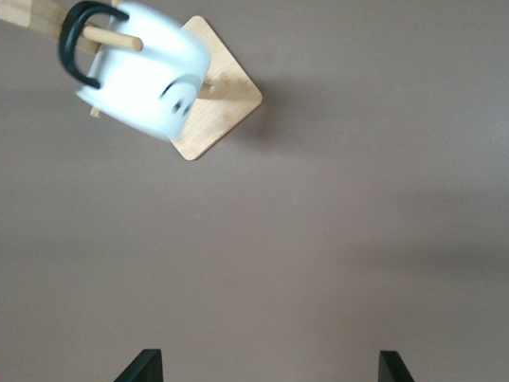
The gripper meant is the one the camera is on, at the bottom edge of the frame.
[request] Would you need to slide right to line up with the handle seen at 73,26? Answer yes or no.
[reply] no
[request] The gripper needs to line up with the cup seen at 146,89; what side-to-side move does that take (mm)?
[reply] left 111 mm
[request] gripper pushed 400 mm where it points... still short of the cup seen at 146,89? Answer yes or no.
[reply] no
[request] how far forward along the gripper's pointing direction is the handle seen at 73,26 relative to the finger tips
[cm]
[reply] 12.3 cm
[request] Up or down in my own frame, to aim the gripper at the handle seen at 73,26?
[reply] up
